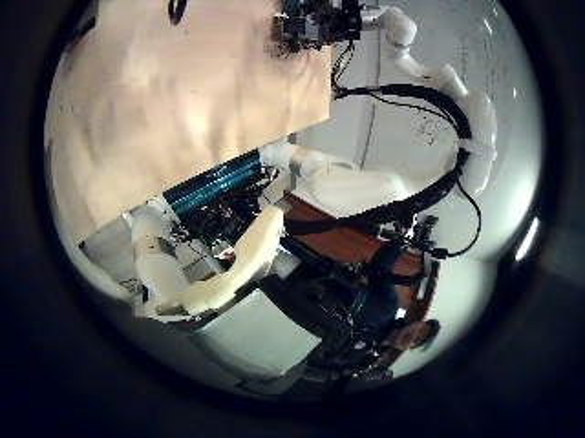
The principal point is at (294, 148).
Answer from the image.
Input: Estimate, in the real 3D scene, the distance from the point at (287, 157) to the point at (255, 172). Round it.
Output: 6 inches
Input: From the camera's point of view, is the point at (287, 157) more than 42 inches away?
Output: no
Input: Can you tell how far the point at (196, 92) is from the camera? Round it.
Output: 9 inches
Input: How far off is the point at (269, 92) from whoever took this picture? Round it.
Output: 15 inches
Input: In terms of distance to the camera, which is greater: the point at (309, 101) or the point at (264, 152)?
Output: the point at (309, 101)
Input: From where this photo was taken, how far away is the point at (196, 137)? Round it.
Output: 10 inches
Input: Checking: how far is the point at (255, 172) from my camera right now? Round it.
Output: 19 inches
